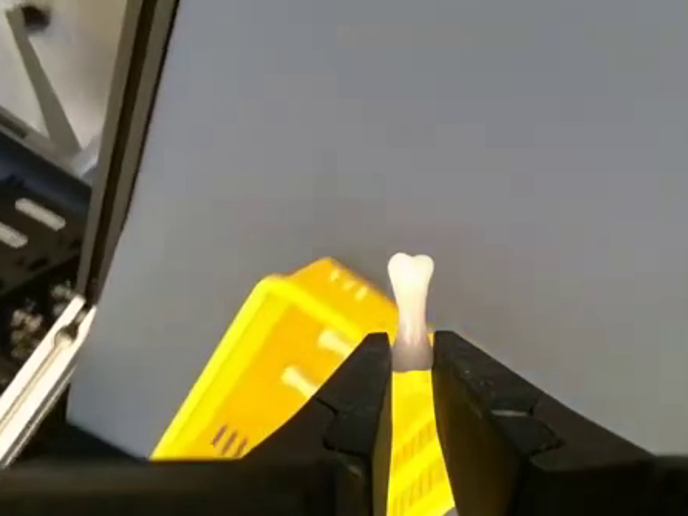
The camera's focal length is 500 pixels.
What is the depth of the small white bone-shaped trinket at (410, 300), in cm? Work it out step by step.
Real span ≈ 2.5 cm
Edges: (410, 255), (410, 370)
Span in pixels = 370 - 255 = 115 px
Distance = focal length · real span / span in pixels = 500 · 2.5 / 115 = 10.9 cm
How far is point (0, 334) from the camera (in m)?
0.39
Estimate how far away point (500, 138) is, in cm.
19.4
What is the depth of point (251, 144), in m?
0.22
